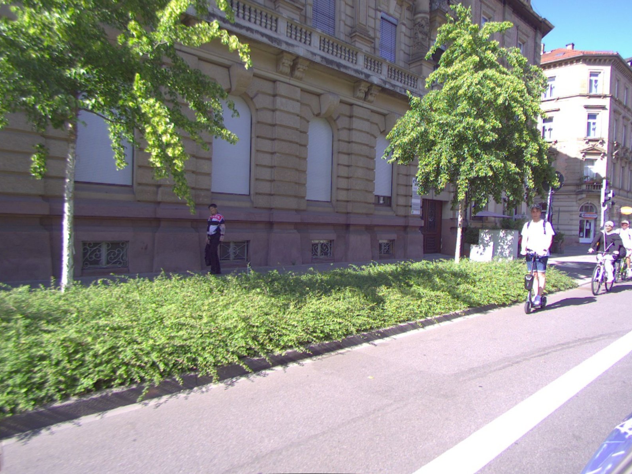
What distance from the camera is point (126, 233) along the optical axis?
940cm

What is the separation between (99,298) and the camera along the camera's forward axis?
4633mm

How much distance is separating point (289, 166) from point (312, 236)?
2388mm

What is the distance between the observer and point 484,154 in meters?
10.00

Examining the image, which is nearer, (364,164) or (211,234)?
(211,234)

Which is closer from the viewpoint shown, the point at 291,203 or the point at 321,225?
the point at 291,203

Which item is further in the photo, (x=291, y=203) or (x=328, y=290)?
(x=291, y=203)

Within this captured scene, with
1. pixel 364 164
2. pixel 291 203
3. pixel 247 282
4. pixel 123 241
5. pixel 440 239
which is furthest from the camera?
pixel 440 239

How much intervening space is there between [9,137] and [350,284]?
7360 mm

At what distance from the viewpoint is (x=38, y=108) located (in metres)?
4.63

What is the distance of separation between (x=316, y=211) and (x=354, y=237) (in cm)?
182

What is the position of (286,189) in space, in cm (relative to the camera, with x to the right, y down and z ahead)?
(-91, -144, 1223)

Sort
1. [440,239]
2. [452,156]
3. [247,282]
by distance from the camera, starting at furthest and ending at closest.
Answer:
[440,239]
[452,156]
[247,282]

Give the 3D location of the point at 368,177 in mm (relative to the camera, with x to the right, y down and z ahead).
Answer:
(1956, -2156, 14667)

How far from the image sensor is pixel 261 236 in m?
11.8

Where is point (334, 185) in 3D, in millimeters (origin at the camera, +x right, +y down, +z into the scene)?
(657, -1789, 13981)

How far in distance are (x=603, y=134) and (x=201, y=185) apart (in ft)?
121

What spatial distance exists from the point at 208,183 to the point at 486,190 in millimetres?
8530

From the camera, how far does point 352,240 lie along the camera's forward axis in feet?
46.1

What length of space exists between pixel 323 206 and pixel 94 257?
720cm

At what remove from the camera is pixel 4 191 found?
7.85 m

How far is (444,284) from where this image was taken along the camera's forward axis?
7.93 m

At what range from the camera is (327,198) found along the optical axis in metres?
13.9
